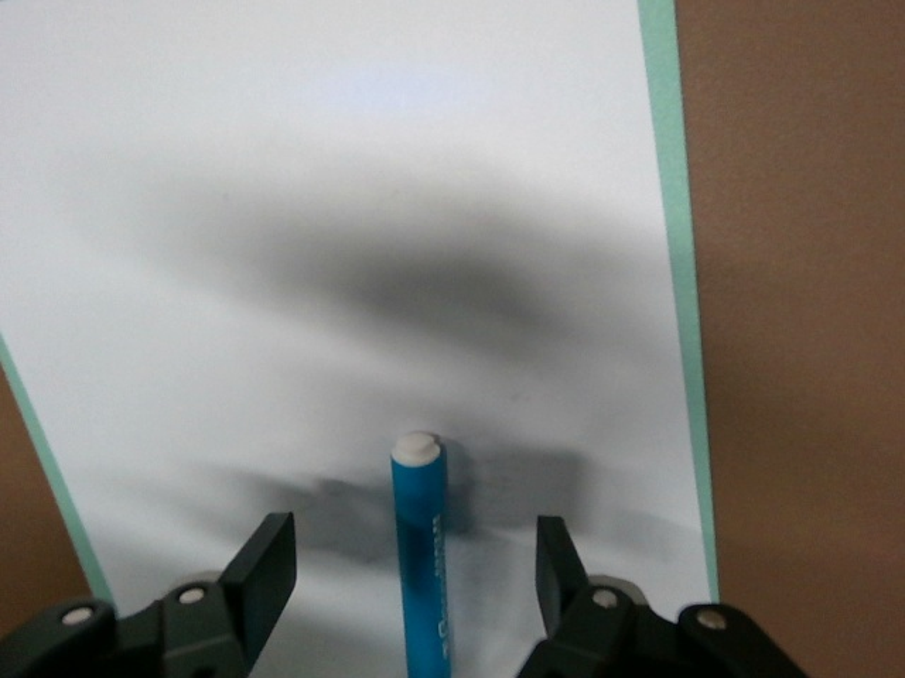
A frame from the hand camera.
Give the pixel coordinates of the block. I don't see the block anywhere in the frame.
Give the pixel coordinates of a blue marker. (422,552)
